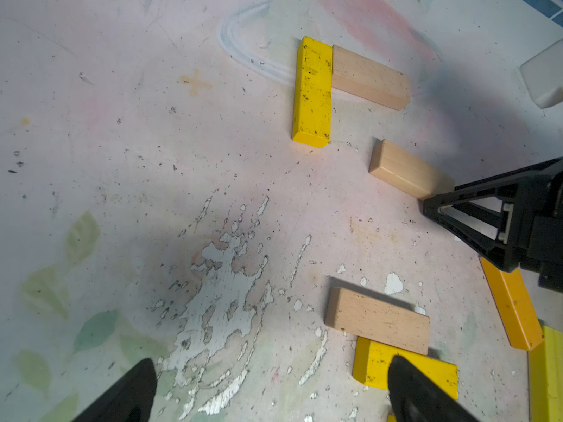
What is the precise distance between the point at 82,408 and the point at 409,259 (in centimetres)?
25.9

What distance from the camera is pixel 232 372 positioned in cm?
15.0

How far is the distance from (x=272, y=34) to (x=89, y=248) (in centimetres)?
22.0

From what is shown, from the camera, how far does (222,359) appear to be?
0.493 feet

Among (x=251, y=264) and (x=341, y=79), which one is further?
(x=341, y=79)

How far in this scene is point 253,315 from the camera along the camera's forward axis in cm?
16.4

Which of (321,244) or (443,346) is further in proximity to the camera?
(443,346)

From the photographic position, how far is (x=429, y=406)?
0.221ft

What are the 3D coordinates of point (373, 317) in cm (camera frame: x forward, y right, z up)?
(18.1, 7.0, -7.7)

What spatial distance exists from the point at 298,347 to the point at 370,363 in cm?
5.4

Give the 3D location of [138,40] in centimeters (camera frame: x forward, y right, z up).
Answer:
(18.0, -10.8, 11.9)

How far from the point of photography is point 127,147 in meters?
0.160

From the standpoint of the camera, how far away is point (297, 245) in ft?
0.614

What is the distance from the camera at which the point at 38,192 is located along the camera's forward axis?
137 mm

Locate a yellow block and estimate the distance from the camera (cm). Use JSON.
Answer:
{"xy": [372, 362], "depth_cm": 17.3}

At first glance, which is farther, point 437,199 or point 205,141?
point 437,199

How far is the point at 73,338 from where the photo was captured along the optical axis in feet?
0.415

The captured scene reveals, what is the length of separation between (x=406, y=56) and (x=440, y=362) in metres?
0.295
